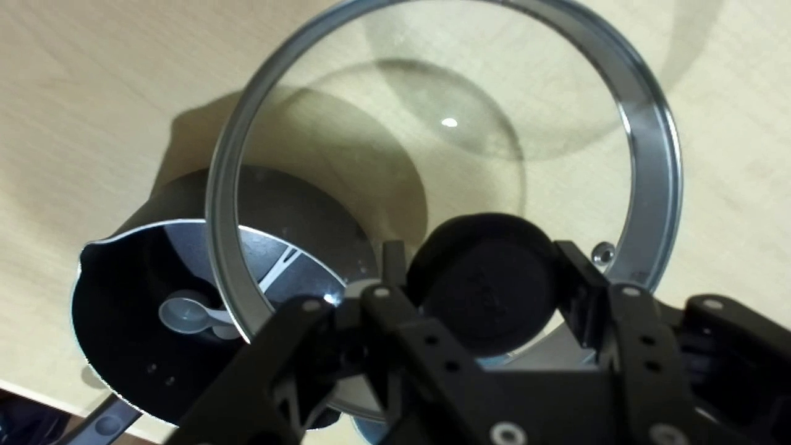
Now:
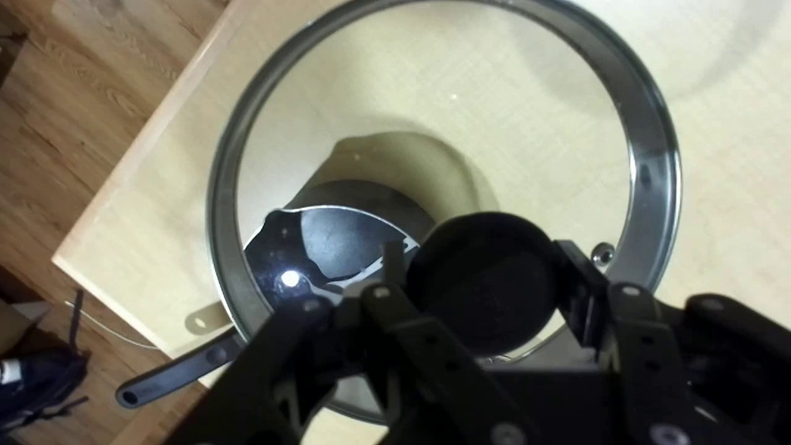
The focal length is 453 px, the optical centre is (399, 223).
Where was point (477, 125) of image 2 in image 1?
[352, 55]
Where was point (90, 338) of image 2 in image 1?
hidden
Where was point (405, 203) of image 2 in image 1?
[285, 182]
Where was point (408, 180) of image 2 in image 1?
[284, 151]
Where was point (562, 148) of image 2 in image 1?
[473, 61]
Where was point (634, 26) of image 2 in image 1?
out of view
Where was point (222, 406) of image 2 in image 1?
on the gripper
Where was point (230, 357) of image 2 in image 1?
[126, 422]
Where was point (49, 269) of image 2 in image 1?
out of view
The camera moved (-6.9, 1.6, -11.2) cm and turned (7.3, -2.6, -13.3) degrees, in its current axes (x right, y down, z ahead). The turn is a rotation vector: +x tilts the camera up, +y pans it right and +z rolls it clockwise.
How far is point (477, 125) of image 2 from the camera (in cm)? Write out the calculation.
Same point in image 1: (352, 55)
Lens distortion: small
Corrected for the turn = (352, 55) rotated by (-7.3, 2.6, 13.3) degrees = (406, 114)
Parallax in x = 406 - 477 = -71 px
Pixels from centre = 406 - 399 = 7 px
Depth = (focal length * move right - pixels from centre * move ahead) / parallax = (453 * (-6.9) - 7 * (-11.2)) / (-71) = (-3125.7 - (-78.4)) / (-71) = -3047.3 / (-71) = 42.9 cm
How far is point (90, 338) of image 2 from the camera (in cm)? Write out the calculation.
Same point in image 1: hidden, so can't triangulate
Depth ~ 181.8 cm
